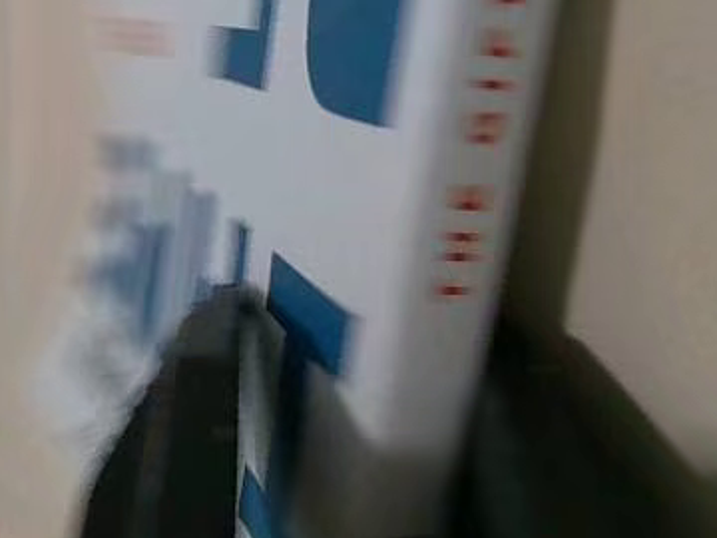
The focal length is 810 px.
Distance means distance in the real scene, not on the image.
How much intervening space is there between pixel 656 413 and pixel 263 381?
0.154 ft

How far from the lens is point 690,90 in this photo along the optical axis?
0.240ft

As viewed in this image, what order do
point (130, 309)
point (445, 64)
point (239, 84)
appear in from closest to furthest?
point (445, 64) → point (239, 84) → point (130, 309)

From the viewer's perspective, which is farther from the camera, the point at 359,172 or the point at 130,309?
the point at 130,309

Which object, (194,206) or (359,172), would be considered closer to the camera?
(359,172)

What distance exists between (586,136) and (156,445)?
0.163ft

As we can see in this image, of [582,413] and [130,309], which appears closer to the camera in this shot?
[582,413]

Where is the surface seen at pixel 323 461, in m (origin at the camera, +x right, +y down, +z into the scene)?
(-0.004, 0.020, 0.088)

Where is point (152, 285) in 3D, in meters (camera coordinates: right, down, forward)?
(-0.045, 0.004, 0.172)

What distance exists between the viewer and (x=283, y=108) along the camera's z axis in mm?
99

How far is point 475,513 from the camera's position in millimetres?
75

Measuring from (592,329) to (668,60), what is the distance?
2.6cm

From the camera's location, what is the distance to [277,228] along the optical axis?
0.334 ft

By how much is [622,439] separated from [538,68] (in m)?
0.035

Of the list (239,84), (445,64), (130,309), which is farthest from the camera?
(130,309)

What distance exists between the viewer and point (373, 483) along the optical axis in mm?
80

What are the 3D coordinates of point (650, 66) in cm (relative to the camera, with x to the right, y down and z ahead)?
(2.6, -1.8, 7.5)

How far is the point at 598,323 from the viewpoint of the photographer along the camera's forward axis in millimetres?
82

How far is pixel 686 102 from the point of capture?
7.4cm

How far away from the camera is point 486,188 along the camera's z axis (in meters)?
0.072

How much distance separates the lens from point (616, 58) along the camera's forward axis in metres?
0.075

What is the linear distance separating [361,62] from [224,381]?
1.33 inches
